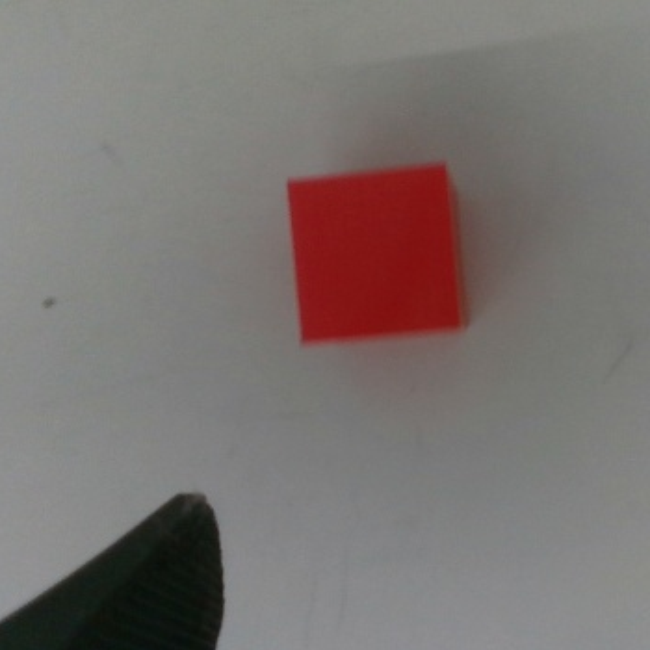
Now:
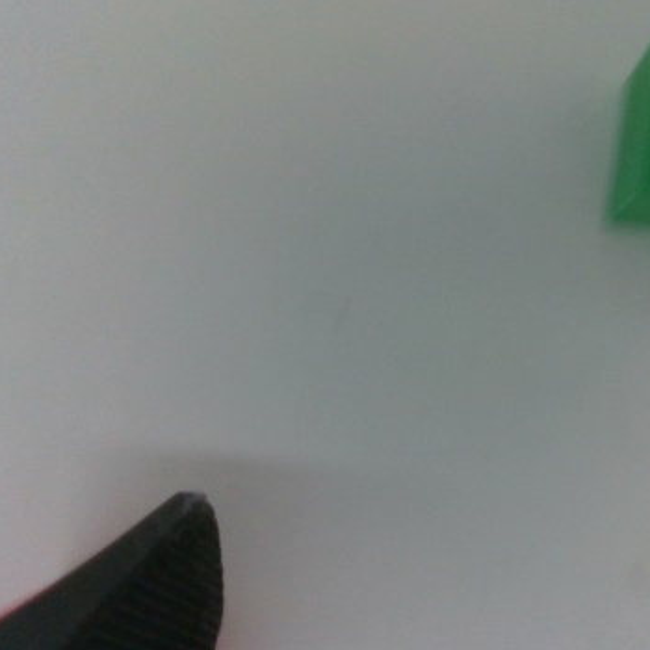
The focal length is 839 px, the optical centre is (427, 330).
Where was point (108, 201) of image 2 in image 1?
out of view
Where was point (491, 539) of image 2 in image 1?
[28, 154]
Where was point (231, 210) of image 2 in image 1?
out of view
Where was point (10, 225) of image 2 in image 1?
out of view
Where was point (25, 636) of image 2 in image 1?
on the gripper
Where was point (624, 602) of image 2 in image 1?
[158, 182]
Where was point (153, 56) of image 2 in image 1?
out of view
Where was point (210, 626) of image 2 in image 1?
on the gripper
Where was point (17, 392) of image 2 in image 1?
out of view
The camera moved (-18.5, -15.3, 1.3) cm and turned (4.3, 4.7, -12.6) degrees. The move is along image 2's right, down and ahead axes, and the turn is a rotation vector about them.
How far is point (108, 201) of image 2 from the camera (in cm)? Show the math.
Match in image 1: out of view, so can't triangulate
Estimated depth ≈ 30.1 cm
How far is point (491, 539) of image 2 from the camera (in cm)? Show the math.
Match in image 1: (28, 154)
Lens distortion: small
With the camera's turn undone = (28, 154) rotated by (-4.3, -4.7, 12.6) degrees = (-8, 121)
Parallax in x = -8 - 491 = -499 px
Pixels from centre = -8 - 427 = -435 px
Depth = (focal length * move right - pixels from centre * move ahead) / parallax = (839 * (-18.5) - (-435) * 1.3) / (-499) = (-15521.5 - (-565.5)) / (-499) = -14956 / (-499) = 30.0 cm
